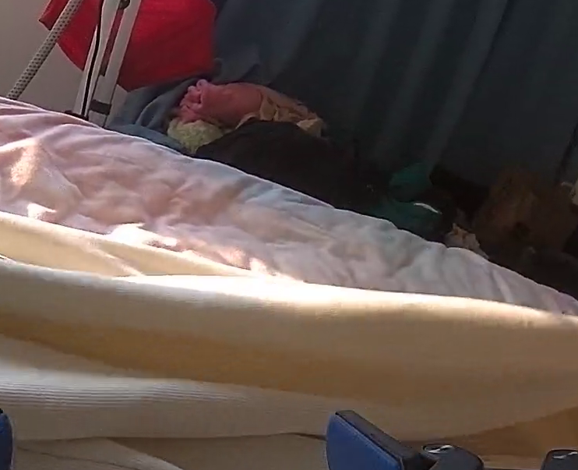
what depth is pixel (22, 39) at
(A) 70 centimeters (B) 311 centimeters (C) 147 centimeters (D) 33 centimeters
(C) 147 centimeters
Compute the depth of pixel (498, 21) in camera coordinates.
(A) 651 centimeters (B) 181 centimeters (C) 343 centimeters
(B) 181 centimeters
distance camera the red bag @ (143, 24)
(A) 218 centimeters (B) 125 centimeters
(B) 125 centimeters
Does pixel (523, 137) lie beyond 100 centimeters of the camera?
(A) Yes (B) No
(A) Yes
